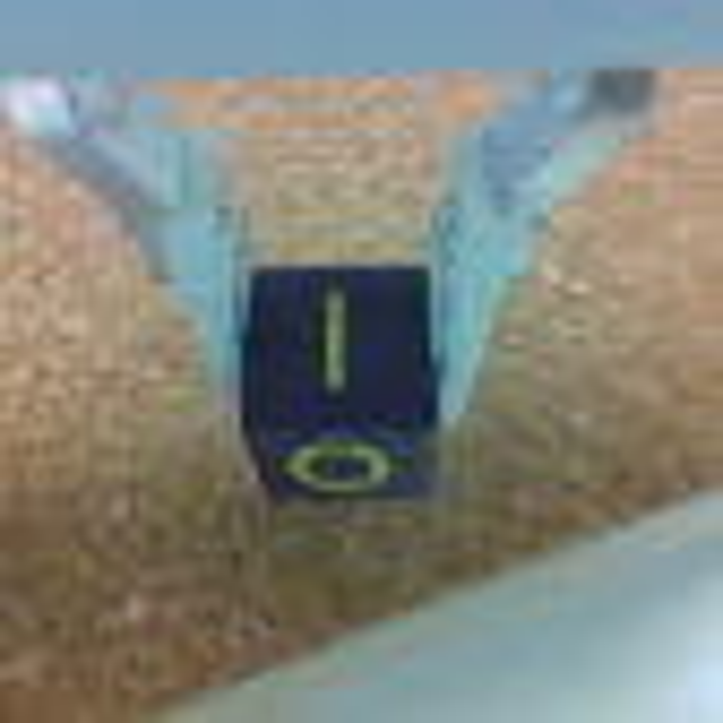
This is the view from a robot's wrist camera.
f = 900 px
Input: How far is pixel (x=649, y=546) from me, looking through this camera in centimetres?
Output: About 23 centimeters
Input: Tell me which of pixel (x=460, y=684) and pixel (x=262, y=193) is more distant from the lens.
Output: Pixel (x=262, y=193)
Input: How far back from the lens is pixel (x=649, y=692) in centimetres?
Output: About 23 centimeters
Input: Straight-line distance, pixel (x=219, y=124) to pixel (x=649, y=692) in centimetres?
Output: About 21 centimeters
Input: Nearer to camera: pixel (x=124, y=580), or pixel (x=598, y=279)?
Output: Pixel (x=124, y=580)
